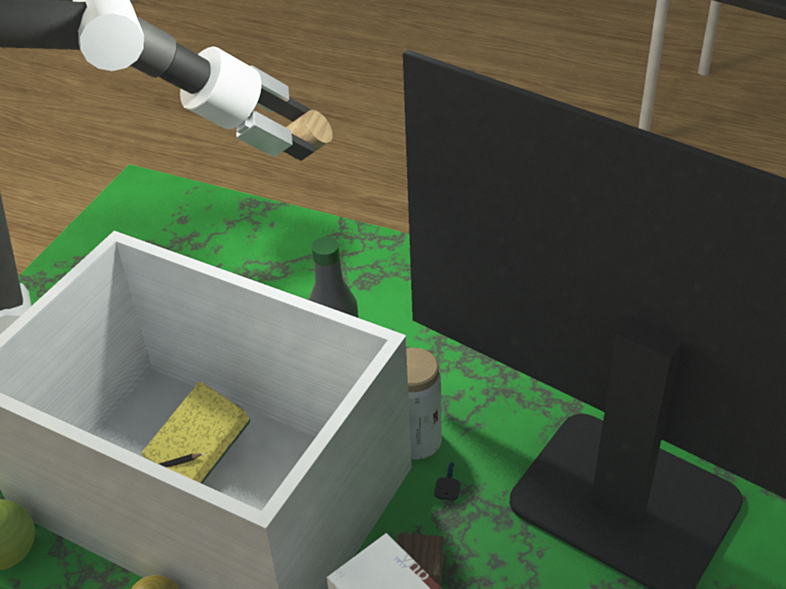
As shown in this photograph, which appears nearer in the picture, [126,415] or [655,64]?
[126,415]

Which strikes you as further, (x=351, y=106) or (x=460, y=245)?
(x=351, y=106)

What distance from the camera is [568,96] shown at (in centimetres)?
286.3

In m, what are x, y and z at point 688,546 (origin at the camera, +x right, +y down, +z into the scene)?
(0.315, 0.269, 1.138)

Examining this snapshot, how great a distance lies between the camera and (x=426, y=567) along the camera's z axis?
3.570ft

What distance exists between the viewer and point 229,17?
3246 mm

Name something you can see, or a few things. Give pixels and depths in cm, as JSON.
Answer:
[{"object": "key", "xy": [447, 486], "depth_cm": 121.4}, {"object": "sponge", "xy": [198, 433], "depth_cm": 119.6}]

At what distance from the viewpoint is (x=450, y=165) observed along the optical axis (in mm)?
1035

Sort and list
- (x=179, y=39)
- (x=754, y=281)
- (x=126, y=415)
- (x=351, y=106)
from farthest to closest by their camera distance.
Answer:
(x=179, y=39), (x=351, y=106), (x=126, y=415), (x=754, y=281)

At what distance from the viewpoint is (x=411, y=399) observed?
1168mm

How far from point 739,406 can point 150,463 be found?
54.9cm

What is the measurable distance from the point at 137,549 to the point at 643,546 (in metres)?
0.533

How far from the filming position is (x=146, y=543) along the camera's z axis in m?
1.080

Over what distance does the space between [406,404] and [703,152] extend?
1.466ft

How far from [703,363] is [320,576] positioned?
0.435 meters

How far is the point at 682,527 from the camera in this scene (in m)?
1.155

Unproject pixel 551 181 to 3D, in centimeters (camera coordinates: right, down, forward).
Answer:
(14.4, -10.3, 96.8)

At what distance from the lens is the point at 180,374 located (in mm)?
1337
